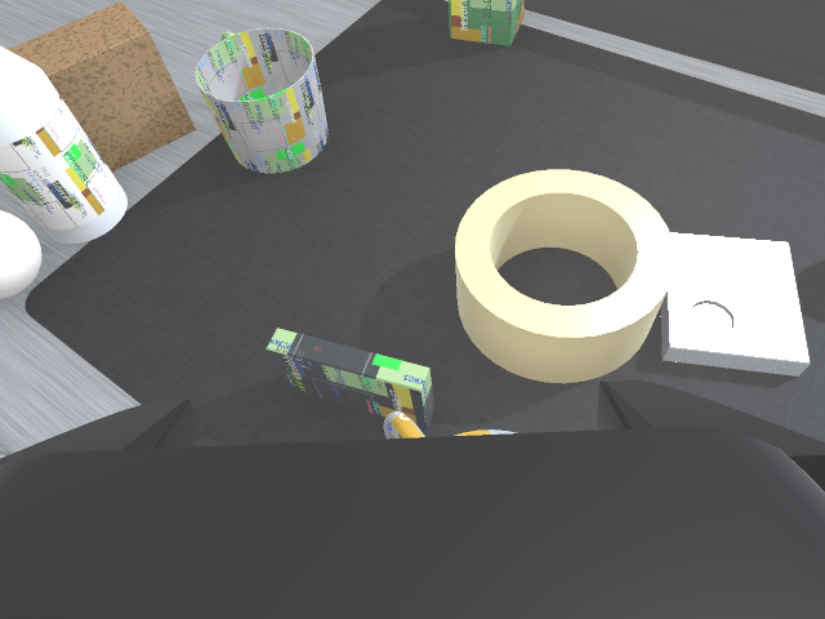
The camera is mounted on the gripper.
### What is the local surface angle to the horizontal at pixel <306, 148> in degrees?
85

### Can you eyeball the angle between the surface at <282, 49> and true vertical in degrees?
2

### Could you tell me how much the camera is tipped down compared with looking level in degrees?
56

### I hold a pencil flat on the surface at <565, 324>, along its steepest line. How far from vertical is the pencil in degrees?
90

